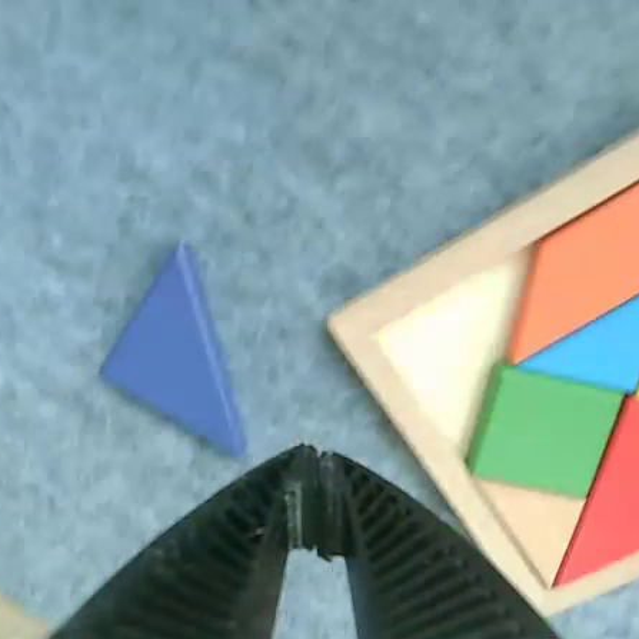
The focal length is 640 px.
> Does the green square at (542, 429) fall inside the left half of the frame?
no
> Someone facing the camera is told to glance toward the blue triangle at (606, 353). With 12 o'clock straight ahead, should they glance nearer 9 o'clock or 3 o'clock?
9 o'clock
